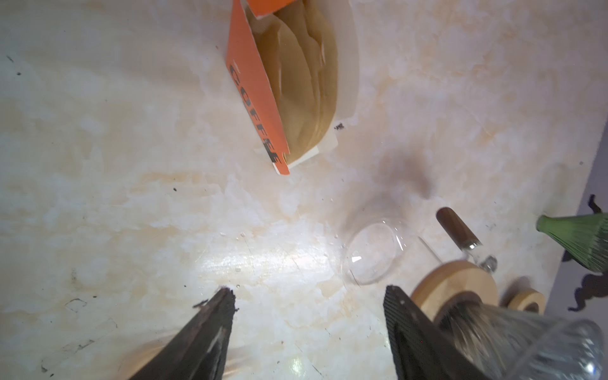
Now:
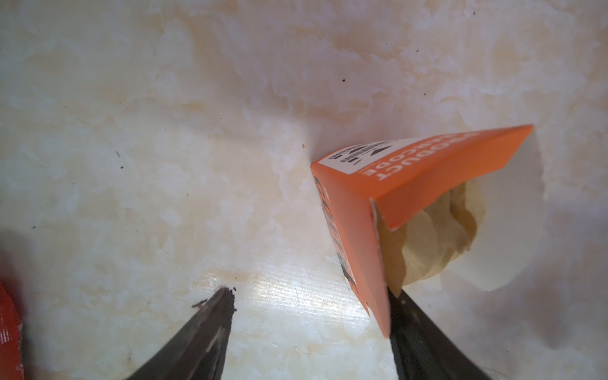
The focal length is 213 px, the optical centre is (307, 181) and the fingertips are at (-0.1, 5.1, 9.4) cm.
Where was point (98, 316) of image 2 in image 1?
[26, 241]
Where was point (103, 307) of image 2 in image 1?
[30, 230]
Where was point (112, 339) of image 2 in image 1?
[49, 262]
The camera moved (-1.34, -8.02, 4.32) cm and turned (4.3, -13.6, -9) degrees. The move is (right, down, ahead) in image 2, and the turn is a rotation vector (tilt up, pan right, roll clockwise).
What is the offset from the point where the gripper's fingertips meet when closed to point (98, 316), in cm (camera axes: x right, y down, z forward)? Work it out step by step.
Same point in image 1: (26, 241)
Lens distortion: small
With the camera's turn undone = (26, 241) rotated by (-4.3, 13.6, 9) degrees = (125, 211)
Shift in y = 211 − 316 = -105 px
Pixels from centre = 211 − 181 = 30 px
Depth = (focal length × move down − pixels from centre × move ahead) / shift = (213 × (-8.02) − 30 × 4.32) / (-105) = (-1708.26 − 129.6) / (-105) = -1837.86 / (-105) = 17.5 cm
Right of the camera ≈ -17.3 cm
Down from the camera ≈ 10.4 cm
From the fingertips = (right, down, depth) − fingertips = (-17.3, 10.4, 17.5) − (-0.1, 5.1, 9.4) = (-17.2, 5.3, 8.1) cm
Between the fingers? no
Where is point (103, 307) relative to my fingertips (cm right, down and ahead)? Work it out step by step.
Same point in image 1: (30, 230)
Lens distortion: small
With the camera's turn undone = (30, 230) rotated by (-4.3, 13.6, 9) degrees = (129, 203)
Shift in y = 203 − 307 = -104 px
Pixels from centre = 203 − 181 = 22 px
Depth = (focal length × move down − pixels from centre × move ahead) / shift = (213 × (-8.02) − 22 × 4.32) / (-104) = (-1708.26 − 95.04) / (-104) = -1803.3 / (-104) = 17.3 cm
Right of the camera ≈ -16.6 cm
Down from the camera ≈ 9.6 cm
From the fingertips = (right, down, depth) − fingertips = (-16.6, 9.6, 17.3) − (-0.1, 5.1, 9.4) = (-16.5, 4.5, 7.9) cm
Between the fingers? no
